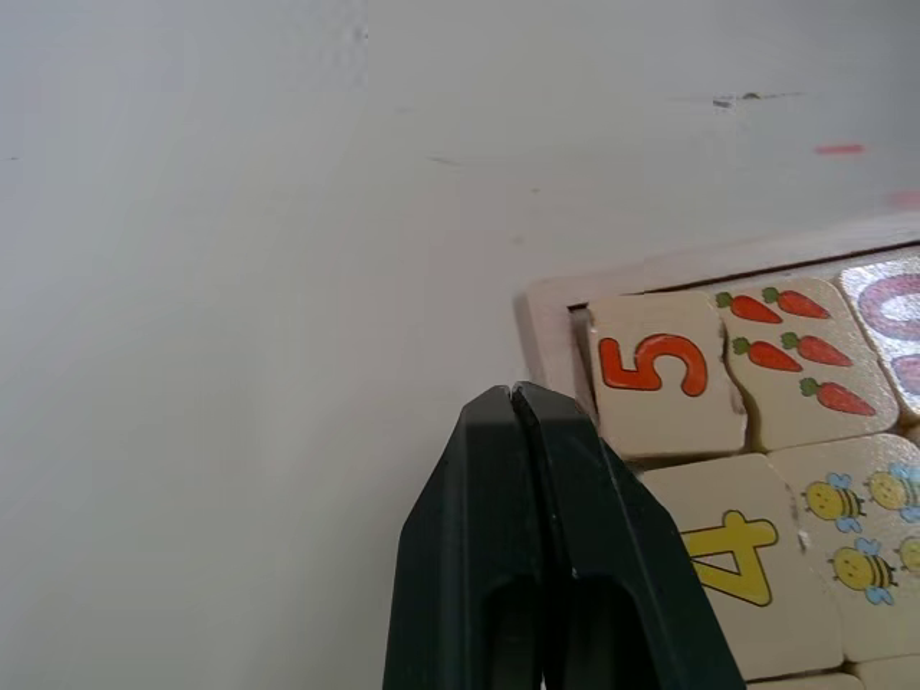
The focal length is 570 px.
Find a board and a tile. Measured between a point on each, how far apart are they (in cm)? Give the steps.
Board: pixel (752, 387), depth ≈ 11.4 cm
Tile: pixel (656, 344), depth ≈ 12.0 cm
Offset in the image plane ≈ 2.0 cm
Depth offset = 12.0 - 11.4 = 0.6 cm
Distance = √(offset in the image plane² + depth offset²) = √(2.0² + 0.6²) = 2.1 cm
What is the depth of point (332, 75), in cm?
17.4
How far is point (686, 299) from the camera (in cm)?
12.5
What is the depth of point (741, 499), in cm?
10.4
